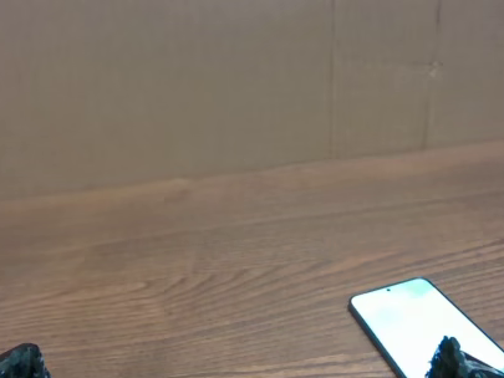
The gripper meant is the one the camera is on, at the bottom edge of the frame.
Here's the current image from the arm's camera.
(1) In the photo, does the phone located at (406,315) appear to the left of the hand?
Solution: No
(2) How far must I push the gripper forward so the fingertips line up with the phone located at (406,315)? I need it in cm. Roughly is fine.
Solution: 18 cm in the pointing direction.
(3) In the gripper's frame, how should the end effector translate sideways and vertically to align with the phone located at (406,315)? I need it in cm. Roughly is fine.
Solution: You'd move 13 cm right and 13 cm down.
